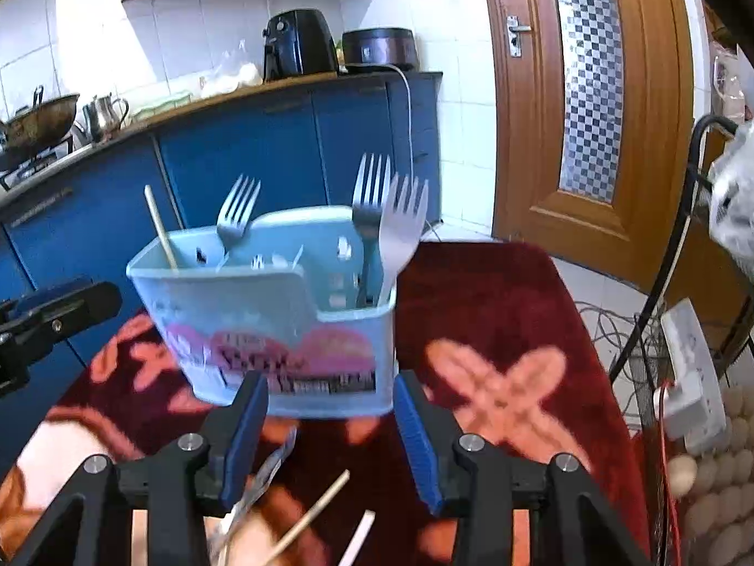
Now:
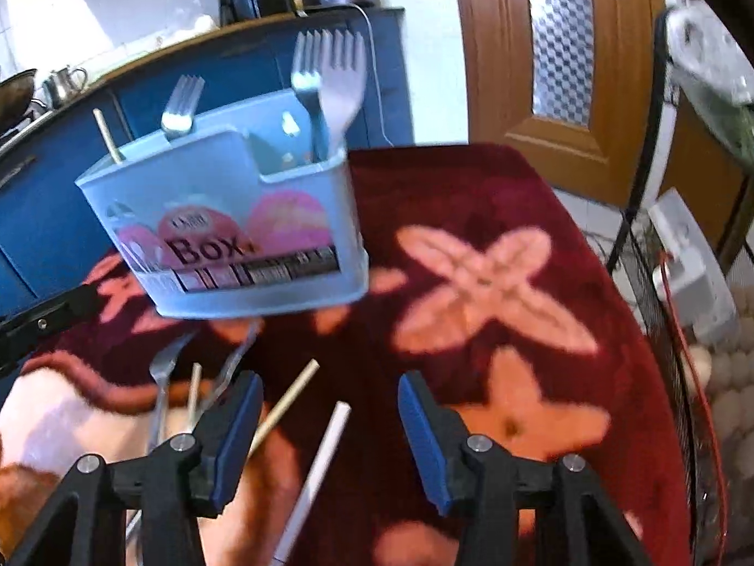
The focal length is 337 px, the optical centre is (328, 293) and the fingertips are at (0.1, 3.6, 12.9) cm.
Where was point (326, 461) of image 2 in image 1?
[351, 557]
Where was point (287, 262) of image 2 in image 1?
[329, 380]
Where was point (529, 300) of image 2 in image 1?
[538, 424]
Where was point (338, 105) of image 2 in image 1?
[395, 246]
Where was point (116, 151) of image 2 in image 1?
[166, 238]
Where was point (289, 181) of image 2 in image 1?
[342, 321]
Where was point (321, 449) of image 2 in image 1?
[349, 549]
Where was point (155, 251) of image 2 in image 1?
[203, 350]
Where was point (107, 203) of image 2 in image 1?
[158, 298]
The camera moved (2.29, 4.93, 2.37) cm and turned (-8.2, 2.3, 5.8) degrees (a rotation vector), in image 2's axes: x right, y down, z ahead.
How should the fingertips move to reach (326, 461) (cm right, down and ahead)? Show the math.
Match in image 1: (351, 557)
Lens distortion: too large to triangulate
Depth by eye ≈ 15.6 cm
Right of the camera ≈ -0.1 cm
Down from the camera ≈ 8.5 cm
From the fingertips = (right, down, depth) − fingertips = (-0.1, 8.5, 15.6) − (0.1, 3.6, 12.9) = (-0.2, 4.9, 2.7) cm
Between the fingers? no
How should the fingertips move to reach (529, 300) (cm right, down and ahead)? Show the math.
Match in image 1: (538, 424)
Lens distortion: too large to triangulate
Depth by eye ≈ 20.6 cm
Right of the camera ≈ 14.1 cm
Down from the camera ≈ 0.5 cm
From the fingertips = (right, down, depth) − fingertips = (14.1, 0.5, 20.6) − (0.1, 3.6, 12.9) = (14.0, -3.1, 7.7) cm
Between the fingers? no
